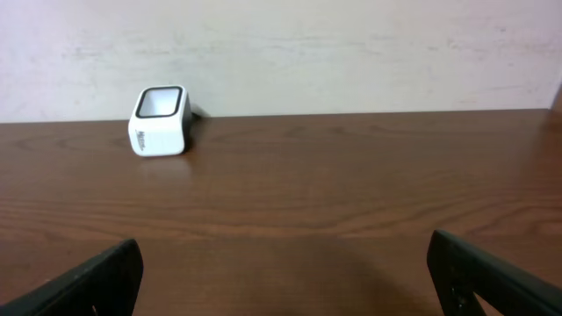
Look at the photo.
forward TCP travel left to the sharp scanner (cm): 36.6
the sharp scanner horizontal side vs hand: left
